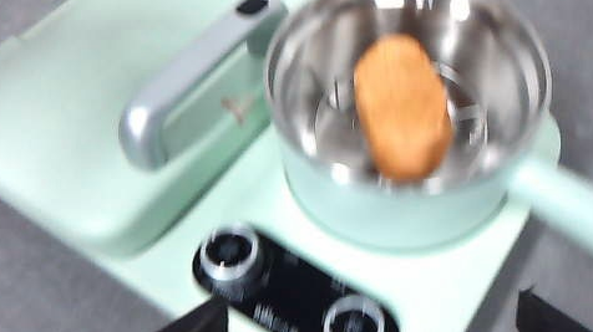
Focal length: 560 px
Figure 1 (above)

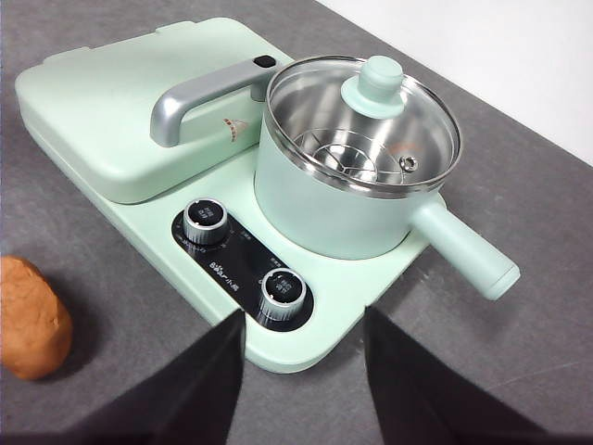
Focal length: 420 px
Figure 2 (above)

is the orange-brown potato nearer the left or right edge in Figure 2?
left
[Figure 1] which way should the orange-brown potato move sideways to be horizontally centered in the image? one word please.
left
